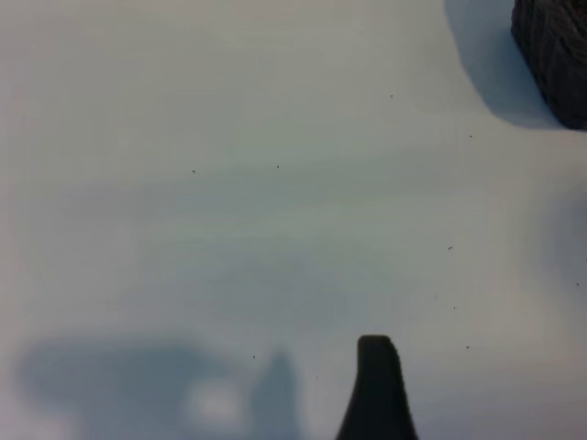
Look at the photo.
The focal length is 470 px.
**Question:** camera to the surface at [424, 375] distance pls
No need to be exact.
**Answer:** About 0.30 m

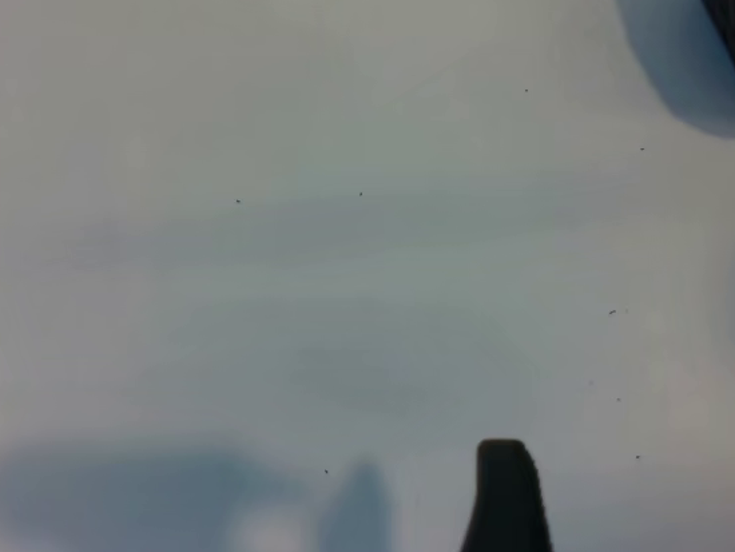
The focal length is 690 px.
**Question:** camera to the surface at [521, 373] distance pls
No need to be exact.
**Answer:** About 0.32 m

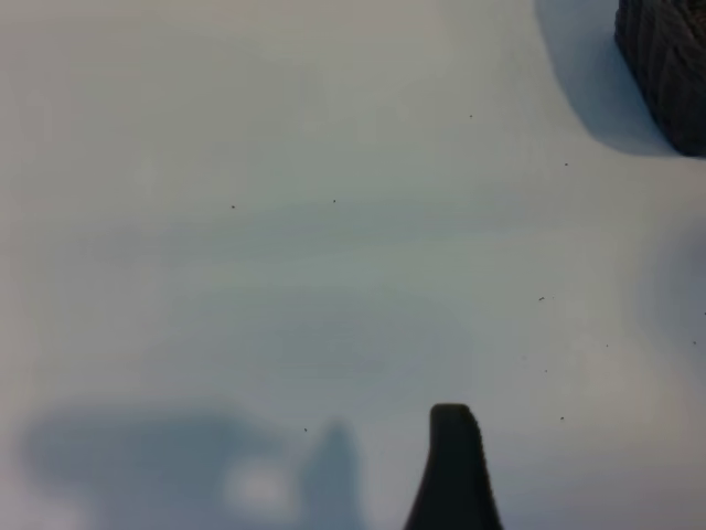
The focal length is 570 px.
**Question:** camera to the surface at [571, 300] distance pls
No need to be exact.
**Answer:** About 0.34 m

